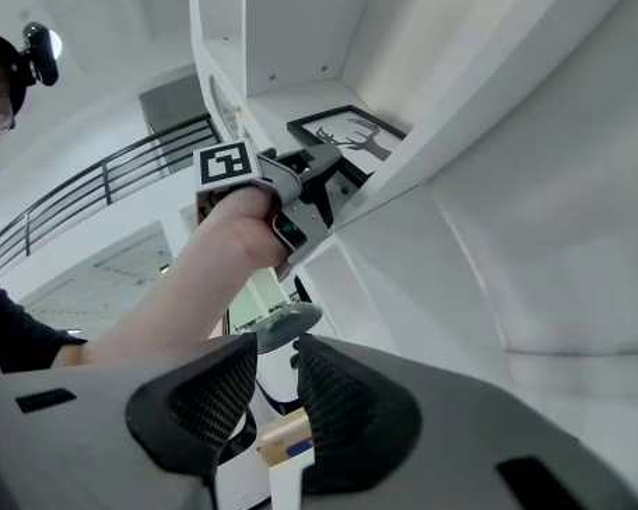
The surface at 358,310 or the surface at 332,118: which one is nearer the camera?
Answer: the surface at 332,118
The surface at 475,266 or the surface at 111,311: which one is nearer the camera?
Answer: the surface at 475,266
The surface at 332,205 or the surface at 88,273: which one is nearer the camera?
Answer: the surface at 332,205
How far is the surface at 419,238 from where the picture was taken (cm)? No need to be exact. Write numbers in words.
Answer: thirty-six centimetres
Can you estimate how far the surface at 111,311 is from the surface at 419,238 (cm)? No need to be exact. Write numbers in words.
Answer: five hundred thirty centimetres
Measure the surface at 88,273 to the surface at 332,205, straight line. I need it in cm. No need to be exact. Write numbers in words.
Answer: three hundred twenty-eight centimetres
